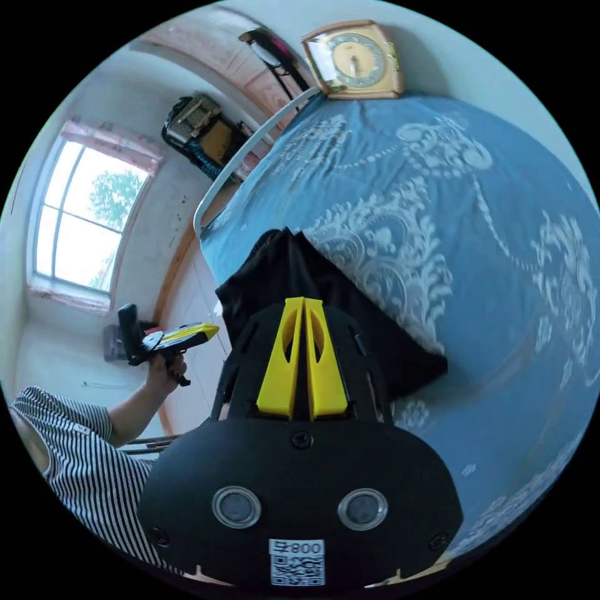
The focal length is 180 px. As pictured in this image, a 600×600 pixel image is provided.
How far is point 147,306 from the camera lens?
2.984m

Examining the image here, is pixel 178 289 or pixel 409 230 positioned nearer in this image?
pixel 409 230

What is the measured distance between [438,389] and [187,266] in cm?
358.8

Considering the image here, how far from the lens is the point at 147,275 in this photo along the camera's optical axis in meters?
2.686

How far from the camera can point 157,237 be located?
2471 mm

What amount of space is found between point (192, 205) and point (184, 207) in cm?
15.7

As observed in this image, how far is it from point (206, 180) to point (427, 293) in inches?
142.16

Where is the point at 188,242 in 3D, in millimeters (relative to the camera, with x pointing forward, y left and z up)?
(2929, 2282, 1248)

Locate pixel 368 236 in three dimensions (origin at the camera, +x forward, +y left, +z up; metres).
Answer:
(0.355, -0.143, 0.151)

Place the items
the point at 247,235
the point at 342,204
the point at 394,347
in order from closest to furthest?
the point at 394,347, the point at 342,204, the point at 247,235

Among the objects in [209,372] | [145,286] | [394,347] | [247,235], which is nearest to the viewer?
[394,347]

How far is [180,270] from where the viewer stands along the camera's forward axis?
299.6 cm

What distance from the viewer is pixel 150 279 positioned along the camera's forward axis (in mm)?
2775

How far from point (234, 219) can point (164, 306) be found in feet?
12.513

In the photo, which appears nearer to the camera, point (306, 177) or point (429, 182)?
point (429, 182)

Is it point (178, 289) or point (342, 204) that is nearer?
point (342, 204)

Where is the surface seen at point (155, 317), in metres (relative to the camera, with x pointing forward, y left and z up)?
(3.191, 3.379, -0.272)

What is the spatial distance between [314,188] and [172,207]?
10.868ft

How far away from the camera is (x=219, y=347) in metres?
1.753

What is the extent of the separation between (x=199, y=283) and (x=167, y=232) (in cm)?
146.5

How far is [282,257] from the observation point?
41.2 cm

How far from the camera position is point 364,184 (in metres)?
0.378

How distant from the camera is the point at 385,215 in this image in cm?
33.9
